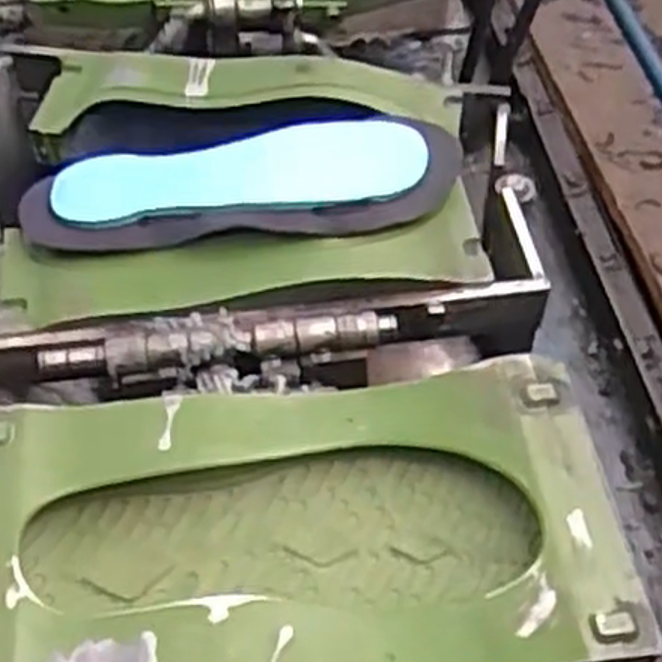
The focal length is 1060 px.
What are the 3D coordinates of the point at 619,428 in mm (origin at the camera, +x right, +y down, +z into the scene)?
(217, 73, 815)

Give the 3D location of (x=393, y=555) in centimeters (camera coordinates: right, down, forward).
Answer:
(3.5, 12.5, 59.8)

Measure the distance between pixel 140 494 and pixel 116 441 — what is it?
39mm

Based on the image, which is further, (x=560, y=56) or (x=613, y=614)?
(x=560, y=56)

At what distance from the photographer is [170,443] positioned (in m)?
0.609

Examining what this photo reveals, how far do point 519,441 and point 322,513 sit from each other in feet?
0.393

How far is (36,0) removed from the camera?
2.880 feet

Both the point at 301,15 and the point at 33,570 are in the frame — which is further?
the point at 301,15

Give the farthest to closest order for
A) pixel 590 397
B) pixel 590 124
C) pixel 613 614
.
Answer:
pixel 590 124 > pixel 590 397 > pixel 613 614

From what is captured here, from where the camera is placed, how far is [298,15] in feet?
2.869

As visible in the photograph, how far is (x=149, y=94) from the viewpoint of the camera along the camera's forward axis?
803 mm

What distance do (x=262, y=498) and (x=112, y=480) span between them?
3.50 inches

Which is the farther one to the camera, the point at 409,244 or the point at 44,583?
the point at 409,244

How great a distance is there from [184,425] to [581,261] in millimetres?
437

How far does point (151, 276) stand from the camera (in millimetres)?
680

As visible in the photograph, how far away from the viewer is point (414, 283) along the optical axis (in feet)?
2.239

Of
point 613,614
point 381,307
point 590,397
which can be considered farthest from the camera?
point 590,397

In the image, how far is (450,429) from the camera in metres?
0.613

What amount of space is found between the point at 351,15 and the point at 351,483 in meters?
0.457

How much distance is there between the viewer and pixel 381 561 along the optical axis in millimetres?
597

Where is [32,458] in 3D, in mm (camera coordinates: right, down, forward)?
(-168, 71, 591)

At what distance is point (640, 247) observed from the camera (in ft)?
3.040

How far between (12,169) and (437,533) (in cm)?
50.3
